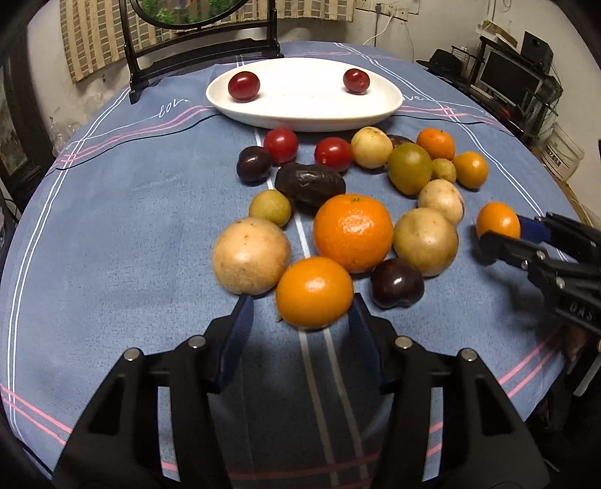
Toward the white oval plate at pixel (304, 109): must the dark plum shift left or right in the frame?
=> left
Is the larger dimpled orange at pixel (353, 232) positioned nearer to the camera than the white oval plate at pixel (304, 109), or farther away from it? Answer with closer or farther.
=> closer
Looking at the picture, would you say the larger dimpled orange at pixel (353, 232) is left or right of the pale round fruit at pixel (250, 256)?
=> right
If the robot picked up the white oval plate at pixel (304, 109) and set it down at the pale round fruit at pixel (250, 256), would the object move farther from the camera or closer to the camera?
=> closer
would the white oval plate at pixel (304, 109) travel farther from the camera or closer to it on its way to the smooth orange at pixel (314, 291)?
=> closer
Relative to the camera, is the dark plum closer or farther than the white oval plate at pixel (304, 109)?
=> closer
